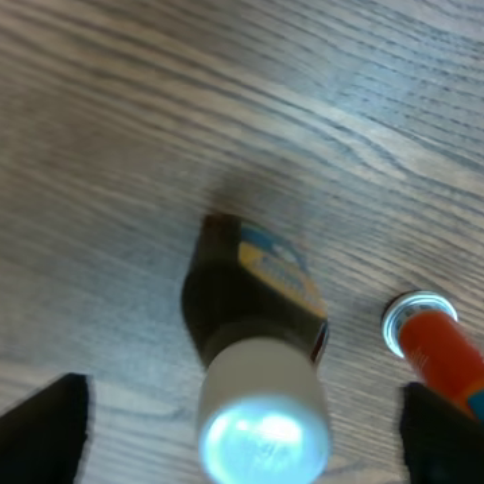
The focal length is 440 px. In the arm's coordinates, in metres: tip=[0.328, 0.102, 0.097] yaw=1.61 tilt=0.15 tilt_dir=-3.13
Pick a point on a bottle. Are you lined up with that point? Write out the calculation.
Bottle: pixel (251, 304)
Where the gripper would land: (239, 397)
Offset right in the image ≈ 0.002 m
Offset up in the image ≈ 0.009 m
Image right, in the arm's axes = (cos(yaw), sin(yaw)) = (cos(1.61), sin(1.61)) = (-0.039, 0.999)
Image up, in the arm's axes = (-sin(yaw), cos(yaw)) = (-0.999, -0.039)
Move = offset right · image right + offset up · image up = 0.002 · (-0.039, 0.999) + 0.009 · (-0.999, -0.039) = (-0.009, 0.002) m
Goal = tip + move = (0.328, 0.102) + (-0.009, 0.002) = (0.319, 0.104) m
Length of the move = √((-0.009)² + 0.002²) = 0.009 m
Lined up (within 0.02 m)? 0.009 < 0.02, so yes
